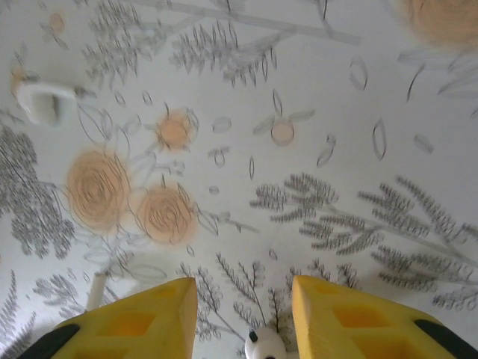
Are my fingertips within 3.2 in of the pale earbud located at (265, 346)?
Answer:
Yes
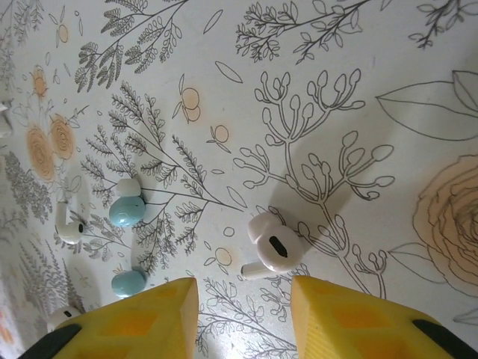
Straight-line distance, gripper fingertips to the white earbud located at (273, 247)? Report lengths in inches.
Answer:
0.7
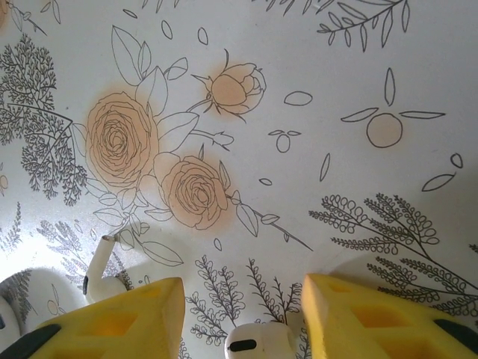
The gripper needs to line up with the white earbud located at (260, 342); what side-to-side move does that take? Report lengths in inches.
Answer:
right by 0.2
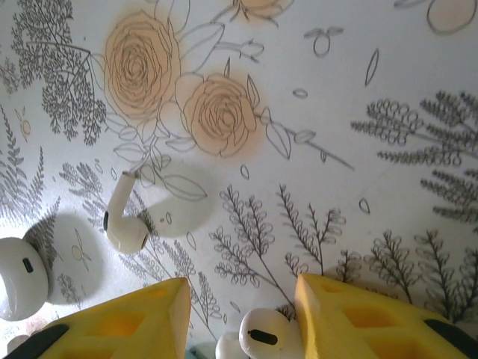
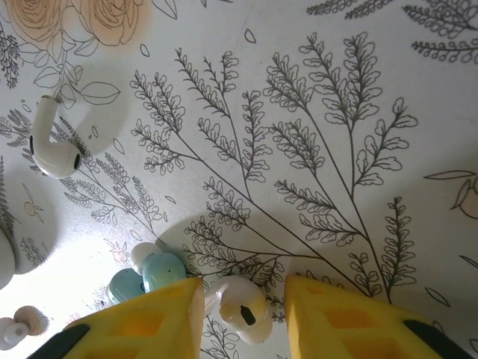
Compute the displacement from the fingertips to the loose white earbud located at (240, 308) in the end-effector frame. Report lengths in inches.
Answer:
left by 0.1, down by 0.2, back by 0.1
